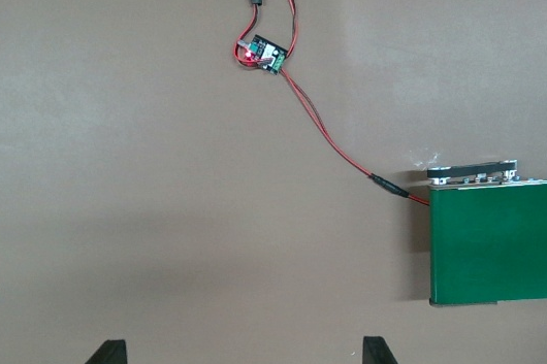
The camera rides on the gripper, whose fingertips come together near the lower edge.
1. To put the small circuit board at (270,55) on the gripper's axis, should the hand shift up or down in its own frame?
Up.
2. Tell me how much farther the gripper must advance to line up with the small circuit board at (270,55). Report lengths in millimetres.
384 millimetres.
